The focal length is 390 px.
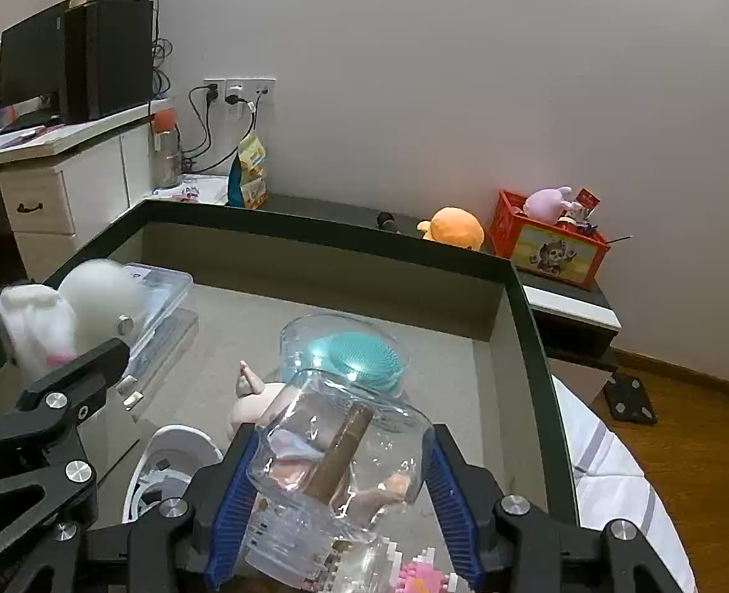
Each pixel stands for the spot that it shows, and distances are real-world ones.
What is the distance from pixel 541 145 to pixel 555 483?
1.156 metres

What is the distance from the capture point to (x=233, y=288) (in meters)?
0.271

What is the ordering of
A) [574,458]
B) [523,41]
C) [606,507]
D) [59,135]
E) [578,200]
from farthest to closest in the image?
1. [578,200]
2. [523,41]
3. [59,135]
4. [574,458]
5. [606,507]

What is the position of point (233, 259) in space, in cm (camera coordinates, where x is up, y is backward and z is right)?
(2.8, -26.9, -9.4)

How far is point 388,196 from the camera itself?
1.203m

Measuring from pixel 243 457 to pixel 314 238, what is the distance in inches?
7.55

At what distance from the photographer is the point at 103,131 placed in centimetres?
79.5

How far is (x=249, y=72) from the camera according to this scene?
1.018 meters

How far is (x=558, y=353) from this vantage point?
3.159 feet

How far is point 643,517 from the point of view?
0.156 metres

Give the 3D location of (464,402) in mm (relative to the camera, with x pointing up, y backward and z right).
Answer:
(-61, -217, 59)

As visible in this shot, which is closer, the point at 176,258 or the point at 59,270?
the point at 59,270

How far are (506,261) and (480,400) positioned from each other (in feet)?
0.316

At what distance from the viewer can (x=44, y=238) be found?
0.781 metres

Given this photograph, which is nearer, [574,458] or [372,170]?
[574,458]

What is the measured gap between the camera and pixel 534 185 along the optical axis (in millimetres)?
1112

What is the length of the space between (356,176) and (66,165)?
0.840 meters

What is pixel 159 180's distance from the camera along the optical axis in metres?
1.097

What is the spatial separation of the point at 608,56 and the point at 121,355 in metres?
1.331

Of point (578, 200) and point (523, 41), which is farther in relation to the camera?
point (578, 200)

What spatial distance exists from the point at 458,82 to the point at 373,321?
39.06 inches

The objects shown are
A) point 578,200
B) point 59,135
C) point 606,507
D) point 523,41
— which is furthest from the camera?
point 578,200

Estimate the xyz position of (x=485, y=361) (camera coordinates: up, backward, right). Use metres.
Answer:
(-0.042, -0.245, 0.081)
